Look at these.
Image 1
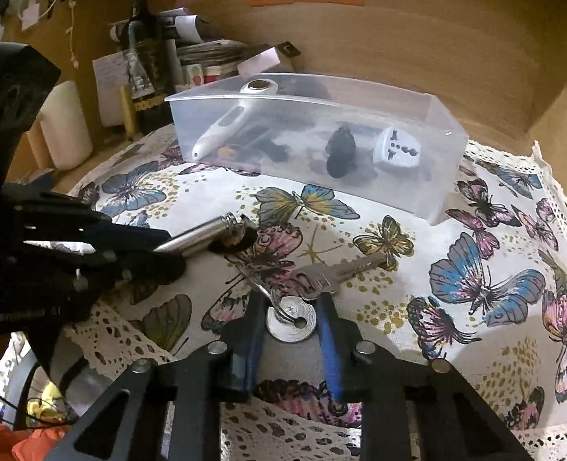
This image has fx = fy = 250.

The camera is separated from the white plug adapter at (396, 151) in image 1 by fifteen centimetres.
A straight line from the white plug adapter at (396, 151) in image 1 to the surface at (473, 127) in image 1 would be thirty-two centimetres long.
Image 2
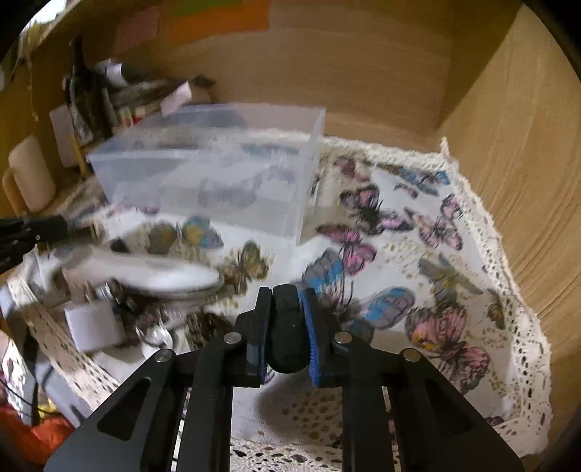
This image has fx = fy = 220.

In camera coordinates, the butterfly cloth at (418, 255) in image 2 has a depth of seventeen centimetres.
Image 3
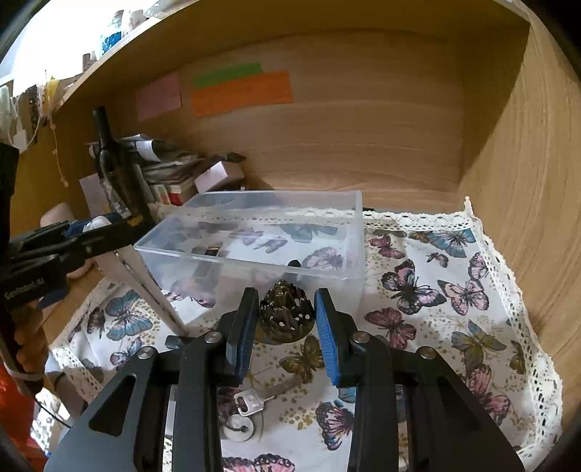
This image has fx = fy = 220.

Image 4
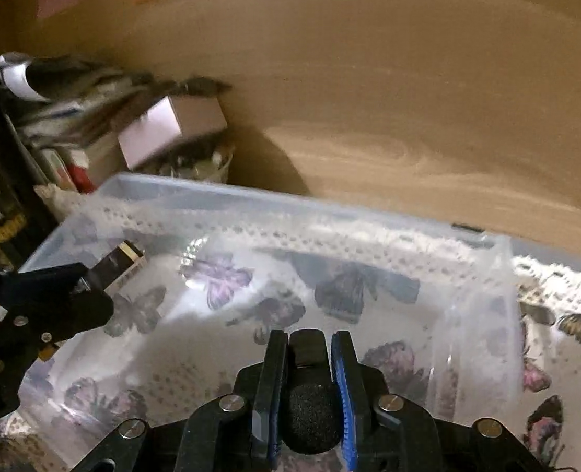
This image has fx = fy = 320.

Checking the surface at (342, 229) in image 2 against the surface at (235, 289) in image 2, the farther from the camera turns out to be the surface at (342, 229) in image 2.
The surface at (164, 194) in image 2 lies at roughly nineteen centimetres from the camera.
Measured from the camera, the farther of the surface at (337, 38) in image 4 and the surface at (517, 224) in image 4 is the surface at (517, 224) in image 4.
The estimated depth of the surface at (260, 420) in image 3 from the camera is thirteen centimetres.
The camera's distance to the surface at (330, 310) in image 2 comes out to fifteen centimetres.
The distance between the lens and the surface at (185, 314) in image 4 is twenty centimetres.
